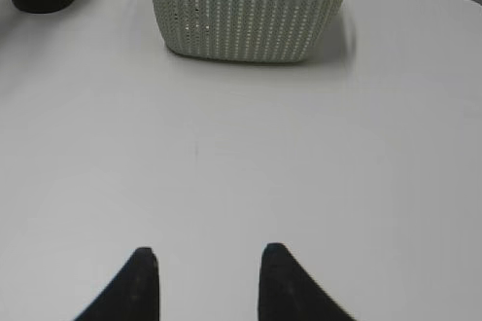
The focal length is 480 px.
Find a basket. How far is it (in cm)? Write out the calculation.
Location: (232, 15)
Opposite edges: (155, 15), (333, 15)
Size in pixels = 333 − 155 = 178 px
Actual size ≈ 18.3 cm
Depth = focal length × actual size ÷ size in pixels = 480 × 18.3 ÷ 178 = 49.3 cm
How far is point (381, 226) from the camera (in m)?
0.413
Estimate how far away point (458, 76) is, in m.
0.541
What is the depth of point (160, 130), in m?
0.468
